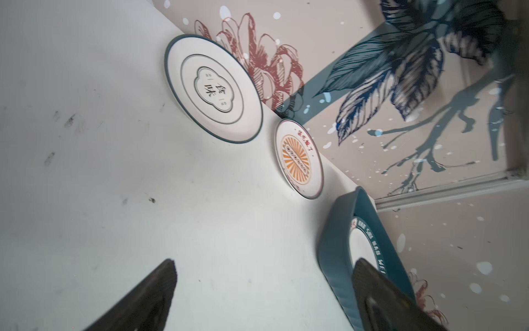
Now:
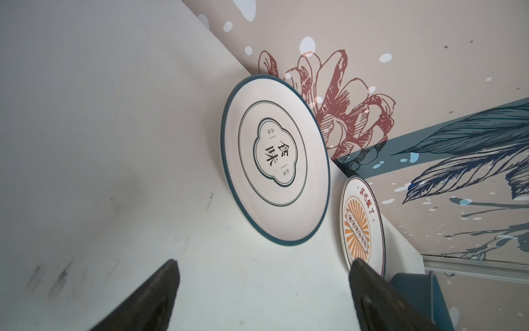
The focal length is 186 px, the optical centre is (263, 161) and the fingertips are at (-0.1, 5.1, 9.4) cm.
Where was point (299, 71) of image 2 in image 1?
[225, 34]
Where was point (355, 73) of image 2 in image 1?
[262, 30]
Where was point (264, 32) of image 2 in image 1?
[193, 5]
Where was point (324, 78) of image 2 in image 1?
[243, 37]
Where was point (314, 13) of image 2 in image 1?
out of view
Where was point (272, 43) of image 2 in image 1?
[200, 13]
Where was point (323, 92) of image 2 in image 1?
[246, 49]
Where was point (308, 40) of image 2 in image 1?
[224, 8]
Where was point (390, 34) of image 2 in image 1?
out of view
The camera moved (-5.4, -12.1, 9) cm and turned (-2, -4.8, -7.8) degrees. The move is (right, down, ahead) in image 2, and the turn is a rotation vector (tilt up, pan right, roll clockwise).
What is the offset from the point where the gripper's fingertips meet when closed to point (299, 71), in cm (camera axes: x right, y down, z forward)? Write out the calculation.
In image 1: (225, 34)
Lens distortion: small, but non-square pixels can throw off triangulation
Depth ≈ 22.9 cm
Right of the camera ≈ 4.4 cm
Down from the camera ≈ -10.3 cm
From the fingertips = (right, down, depth) - fingertips = (4.4, -10.3, 22.9) - (-0.1, 5.1, 9.4) = (4.5, -15.4, 13.5) cm
Is that point where the fingertips would close? no
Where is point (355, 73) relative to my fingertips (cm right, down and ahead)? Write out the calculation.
In image 1: (262, 30)
Lens distortion: small
With the camera's turn undone = (262, 30) rotated by (2, 4.8, 7.8) degrees = (297, 21)
Parallax in x = 297 - 355 = -58 px
Pixels from centre = 297 - 263 = 34 px
Depth = (focal length · move right - pixels from centre · move ahead) / parallax = (186 · (-5.4) - 34 · 9) / (-58) = (-1004.4 - 306) / (-58) = -1310.4 / (-58) = 22.6 cm
Right of the camera ≈ 11.2 cm
Down from the camera ≈ -9.9 cm
From the fingertips = (right, down, depth) - fingertips = (11.2, -9.9, 22.6) - (-0.1, 5.1, 9.4) = (11.3, -15.0, 13.2) cm
Is that point where the fingertips would close? no
